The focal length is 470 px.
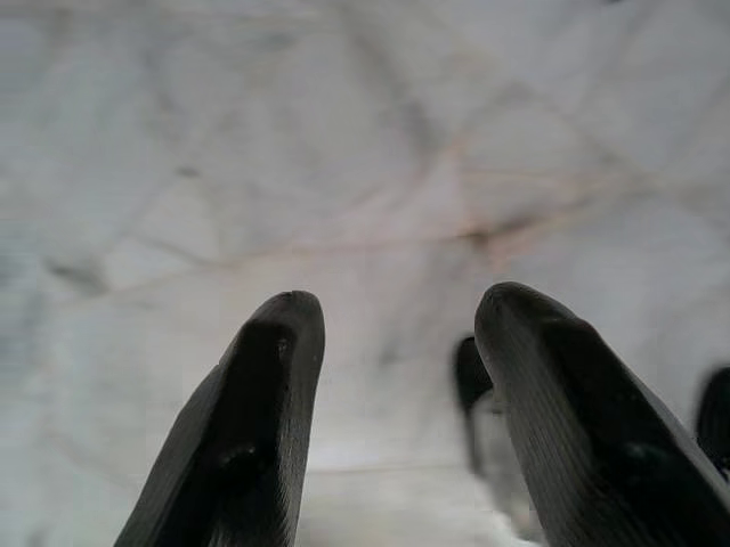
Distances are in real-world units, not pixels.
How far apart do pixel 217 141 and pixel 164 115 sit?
10.9 centimetres

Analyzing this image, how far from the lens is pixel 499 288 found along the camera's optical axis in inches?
3.86

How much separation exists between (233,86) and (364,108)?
23.2cm

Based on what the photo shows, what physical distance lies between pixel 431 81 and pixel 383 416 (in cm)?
54.7

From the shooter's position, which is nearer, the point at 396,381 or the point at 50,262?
the point at 396,381

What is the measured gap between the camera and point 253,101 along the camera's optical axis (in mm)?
794

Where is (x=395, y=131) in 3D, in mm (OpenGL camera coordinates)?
(47, 232, -770)

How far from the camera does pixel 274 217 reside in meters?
0.766

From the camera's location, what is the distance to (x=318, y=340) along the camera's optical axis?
0.098 m

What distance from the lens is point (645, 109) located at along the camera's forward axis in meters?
0.782

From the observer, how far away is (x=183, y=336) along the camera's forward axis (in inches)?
29.89

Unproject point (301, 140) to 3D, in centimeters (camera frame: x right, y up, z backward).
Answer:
(-11.0, 21.9, -78.0)

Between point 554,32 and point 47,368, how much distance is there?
1.037 meters

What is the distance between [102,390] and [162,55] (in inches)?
23.18

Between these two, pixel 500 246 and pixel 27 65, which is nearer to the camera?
pixel 500 246

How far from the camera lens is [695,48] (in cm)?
79.5

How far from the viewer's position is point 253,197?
77.2 cm

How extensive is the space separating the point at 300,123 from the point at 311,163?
7.4 cm

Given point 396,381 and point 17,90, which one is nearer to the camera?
point 396,381

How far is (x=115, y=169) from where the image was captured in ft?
2.620

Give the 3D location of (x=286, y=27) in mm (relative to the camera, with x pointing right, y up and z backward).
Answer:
(-140, 426, -810)
